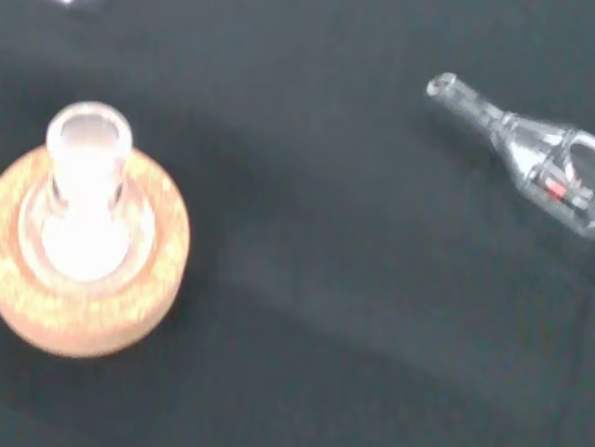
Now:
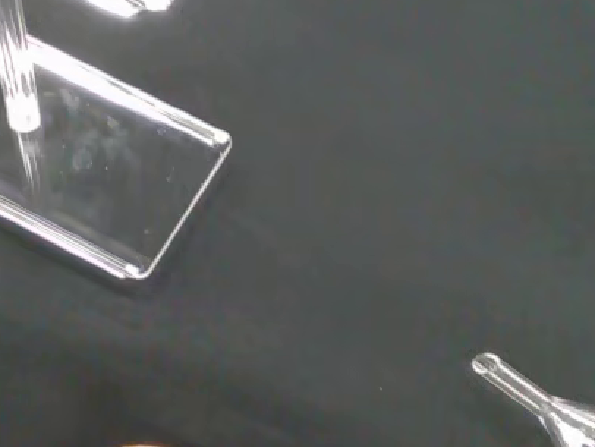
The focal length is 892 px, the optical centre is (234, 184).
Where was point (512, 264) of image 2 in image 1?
out of view
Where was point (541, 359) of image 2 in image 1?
[496, 88]
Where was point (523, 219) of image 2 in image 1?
out of view
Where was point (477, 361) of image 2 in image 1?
[431, 85]
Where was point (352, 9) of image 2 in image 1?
out of view
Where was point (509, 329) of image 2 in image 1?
[465, 59]
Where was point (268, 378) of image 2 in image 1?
[221, 97]
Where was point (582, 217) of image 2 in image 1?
out of view
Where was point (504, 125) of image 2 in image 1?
out of view
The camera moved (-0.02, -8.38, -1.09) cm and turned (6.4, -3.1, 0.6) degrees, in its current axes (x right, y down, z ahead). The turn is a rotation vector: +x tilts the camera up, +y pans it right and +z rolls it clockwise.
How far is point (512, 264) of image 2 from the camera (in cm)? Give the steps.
Match in image 1: out of view, so can't triangulate
Depth ≈ 45.7 cm
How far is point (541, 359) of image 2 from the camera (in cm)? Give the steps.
Match in image 1: (496, 88)
Lens distortion: small
Corrected for the turn = (496, 88) rotated by (-6.4, 3.1, -0.6) degrees = (547, 184)
Disparity in y = 184 - 359 = -175 px
Pixels from centre = 184 - 184 = 0 px
Depth = (focal length × move down - pixels from centre × move ahead) / disparity = (892 × (-8.38) - 0 × (-1.09)) / (-175) = (-7474.96 - 0) / (-175) = -7474.96 / (-175) = 42.7 cm
